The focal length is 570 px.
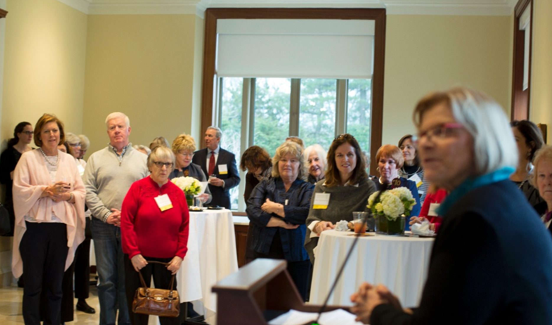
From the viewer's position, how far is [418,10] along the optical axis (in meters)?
7.50

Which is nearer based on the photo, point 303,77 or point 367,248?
point 367,248

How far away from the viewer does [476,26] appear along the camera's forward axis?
741 centimetres

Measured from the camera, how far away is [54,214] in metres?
4.16

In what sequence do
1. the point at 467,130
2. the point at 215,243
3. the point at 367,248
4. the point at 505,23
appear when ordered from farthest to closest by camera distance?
the point at 505,23
the point at 215,243
the point at 367,248
the point at 467,130

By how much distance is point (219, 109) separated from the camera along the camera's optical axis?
331 inches

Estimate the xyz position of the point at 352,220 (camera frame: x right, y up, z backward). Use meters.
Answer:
(0.52, -0.39, -3.85)

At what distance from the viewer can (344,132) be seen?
8.15 m

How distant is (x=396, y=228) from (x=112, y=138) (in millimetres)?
2231

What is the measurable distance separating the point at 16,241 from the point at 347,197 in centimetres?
242

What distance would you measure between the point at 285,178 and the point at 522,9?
4072 mm

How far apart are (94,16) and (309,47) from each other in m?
3.12

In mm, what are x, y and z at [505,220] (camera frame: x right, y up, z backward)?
(434, -110, -1075)

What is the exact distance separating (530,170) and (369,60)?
490cm

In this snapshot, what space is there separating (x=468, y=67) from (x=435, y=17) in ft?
2.58

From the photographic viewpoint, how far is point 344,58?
7914 millimetres

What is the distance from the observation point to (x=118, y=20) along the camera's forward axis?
26.6 ft

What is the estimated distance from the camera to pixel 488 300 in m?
1.06

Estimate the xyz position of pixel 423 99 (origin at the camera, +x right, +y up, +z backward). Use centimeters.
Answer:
(33, 14, -125)

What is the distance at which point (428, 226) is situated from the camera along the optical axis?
3.51m

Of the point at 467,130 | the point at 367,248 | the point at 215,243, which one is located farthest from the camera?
the point at 215,243

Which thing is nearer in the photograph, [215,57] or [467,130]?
[467,130]
